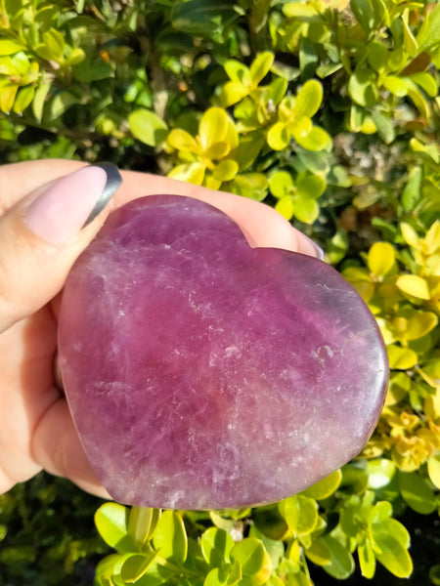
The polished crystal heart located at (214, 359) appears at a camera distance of 0.199 m.
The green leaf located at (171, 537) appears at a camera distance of 0.210 m.
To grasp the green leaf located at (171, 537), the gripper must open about 0.009 m.
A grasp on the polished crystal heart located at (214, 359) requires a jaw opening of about 0.083 m.
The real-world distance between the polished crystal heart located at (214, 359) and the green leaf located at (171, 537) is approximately 0.049 m.
